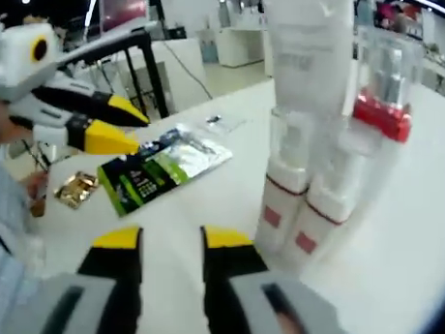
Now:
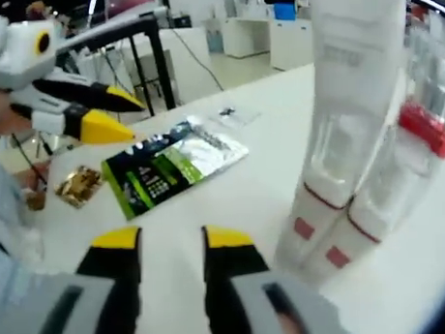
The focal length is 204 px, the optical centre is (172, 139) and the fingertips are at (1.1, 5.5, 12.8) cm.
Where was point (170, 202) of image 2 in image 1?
[158, 201]
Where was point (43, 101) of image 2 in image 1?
[44, 112]
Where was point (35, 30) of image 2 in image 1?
[30, 36]
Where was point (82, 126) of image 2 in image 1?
[86, 138]
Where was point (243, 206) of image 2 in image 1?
[225, 204]
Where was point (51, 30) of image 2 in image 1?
[48, 35]
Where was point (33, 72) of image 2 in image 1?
[30, 81]
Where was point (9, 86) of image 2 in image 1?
[6, 98]
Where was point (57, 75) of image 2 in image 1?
[59, 82]
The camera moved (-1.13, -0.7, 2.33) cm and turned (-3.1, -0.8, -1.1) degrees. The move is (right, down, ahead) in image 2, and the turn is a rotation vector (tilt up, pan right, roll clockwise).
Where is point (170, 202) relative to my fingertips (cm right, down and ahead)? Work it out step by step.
In image 1: (158, 201)
Lens distortion: small
With the camera's turn undone = (158, 201) rotated by (3.1, 0.8, 1.1) degrees = (160, 189)
Disparity in y = 189 - 202 = -13 px
Pixels from centre = 189 - 139 = 50 px
Depth = (focal length * move down - pixels from centre * move ahead) / disparity = (204 * (-0.7) - 50 * 2.33) / (-13) = (-142.8 - 116.5) / (-13) = -259.3 / (-13) = 19.9 cm
Right of the camera ~ -0.2 cm
Down from the camera ~ 6.4 cm
From the fingertips = (right, down, depth) - fingertips = (-0.2, 6.4, 19.9) - (1.1, 5.5, 12.8) = (-1.3, 0.9, 7.1) cm
Between the fingers? no
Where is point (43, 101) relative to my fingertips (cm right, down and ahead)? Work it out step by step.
In image 1: (44, 112)
Lens distortion: too large to triangulate
Depth by eye ~ 16.7 cm
Right of the camera ~ -12.5 cm
Down from the camera ~ -3.7 cm
From the fingertips = (right, down, depth) - fingertips = (-12.5, -3.7, 16.7) - (1.1, 5.5, 12.8) = (-13.6, -9.2, 3.9) cm
Between the fingers? no
